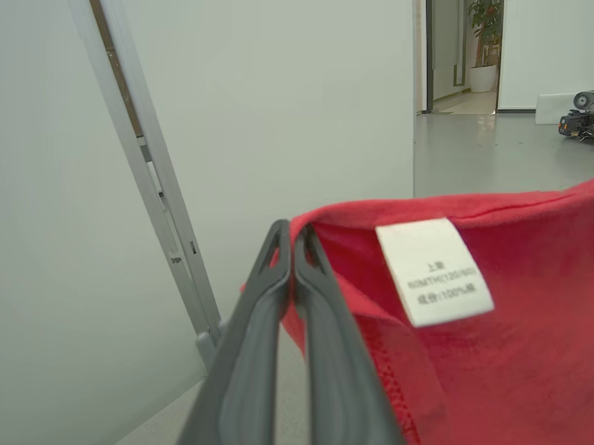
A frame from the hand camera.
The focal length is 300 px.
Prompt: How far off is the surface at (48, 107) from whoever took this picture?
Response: 49.1 cm

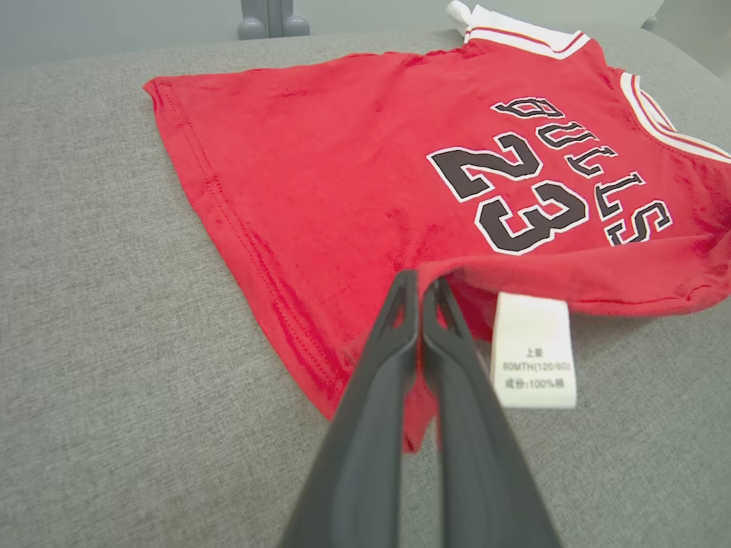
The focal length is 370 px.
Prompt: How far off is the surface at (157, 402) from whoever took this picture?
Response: 16.1 cm

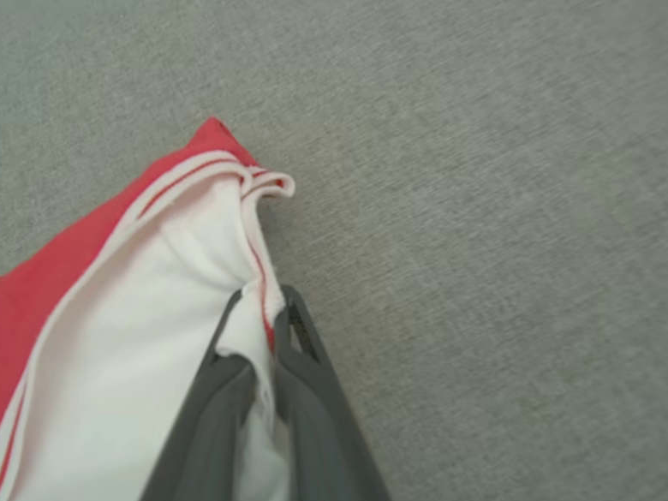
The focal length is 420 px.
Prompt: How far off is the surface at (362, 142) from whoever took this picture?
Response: 15.9 cm

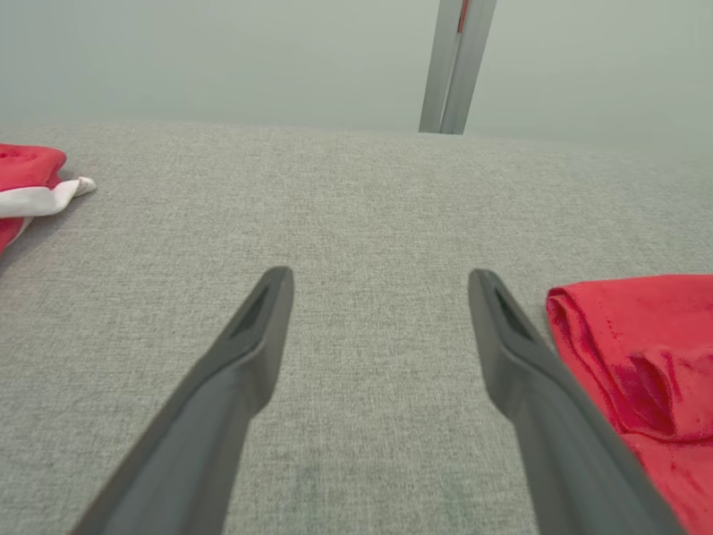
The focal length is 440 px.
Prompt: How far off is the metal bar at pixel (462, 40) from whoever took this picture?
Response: 61.2 cm

